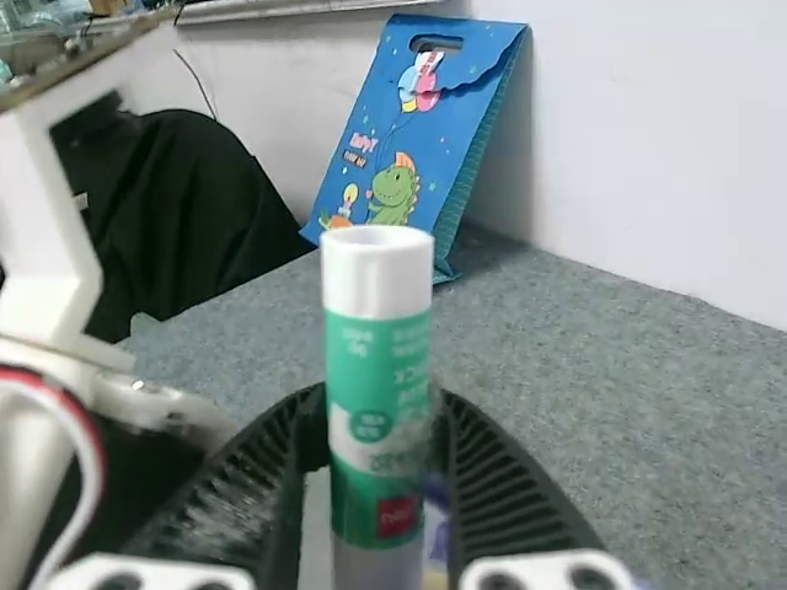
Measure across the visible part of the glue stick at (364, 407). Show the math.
True size ≈ 2.0 cm
Opposite edges: (328, 407), (431, 407)
Size in the image = 431 - 328 = 103 px
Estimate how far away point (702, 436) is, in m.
0.352
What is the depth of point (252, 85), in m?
0.864
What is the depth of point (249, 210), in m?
0.724
